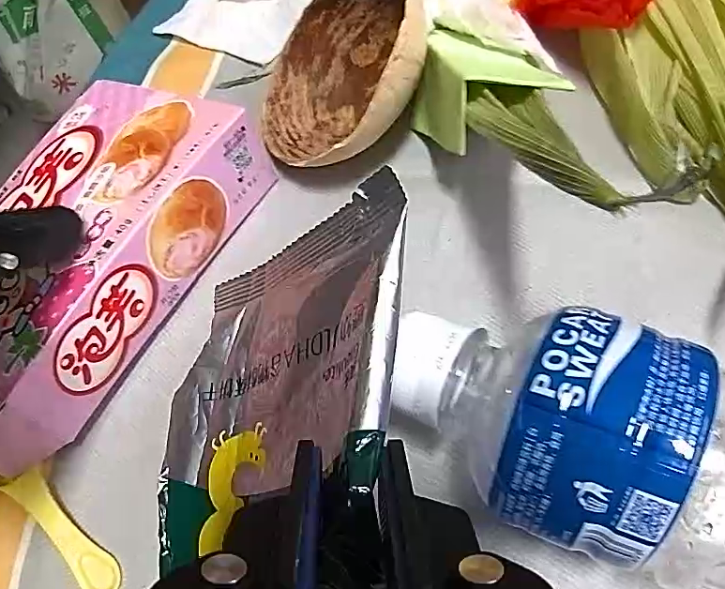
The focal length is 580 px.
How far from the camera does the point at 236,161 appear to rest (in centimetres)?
23.6

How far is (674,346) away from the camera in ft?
0.421

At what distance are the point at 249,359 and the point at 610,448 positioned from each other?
0.345 ft

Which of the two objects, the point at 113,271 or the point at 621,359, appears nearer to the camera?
the point at 621,359

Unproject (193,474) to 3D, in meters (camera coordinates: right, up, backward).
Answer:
(-0.052, -0.055, -0.168)

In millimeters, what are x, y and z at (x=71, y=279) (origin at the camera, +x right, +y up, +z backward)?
(-108, 7, -196)

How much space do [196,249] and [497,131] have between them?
13.0 centimetres

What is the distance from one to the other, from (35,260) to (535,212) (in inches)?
7.42

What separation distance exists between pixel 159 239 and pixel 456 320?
0.385 feet

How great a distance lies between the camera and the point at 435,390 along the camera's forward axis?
0.150 m

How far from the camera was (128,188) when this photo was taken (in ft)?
0.714

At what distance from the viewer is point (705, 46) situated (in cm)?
19.8

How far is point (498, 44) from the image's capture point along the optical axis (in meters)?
0.220

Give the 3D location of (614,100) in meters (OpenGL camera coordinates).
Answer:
(0.112, 0.086, -0.229)

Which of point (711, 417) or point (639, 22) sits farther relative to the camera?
point (639, 22)

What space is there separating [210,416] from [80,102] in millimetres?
193

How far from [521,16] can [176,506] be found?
0.820 feet

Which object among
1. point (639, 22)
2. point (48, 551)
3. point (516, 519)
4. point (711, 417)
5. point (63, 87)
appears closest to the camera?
point (711, 417)

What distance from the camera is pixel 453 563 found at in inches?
3.20

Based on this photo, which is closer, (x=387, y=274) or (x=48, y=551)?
(x=387, y=274)

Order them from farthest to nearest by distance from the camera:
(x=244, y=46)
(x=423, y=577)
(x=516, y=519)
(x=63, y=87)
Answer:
(x=63, y=87)
(x=244, y=46)
(x=516, y=519)
(x=423, y=577)

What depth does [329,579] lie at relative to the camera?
109 millimetres

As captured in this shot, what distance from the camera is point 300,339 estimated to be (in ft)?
0.498
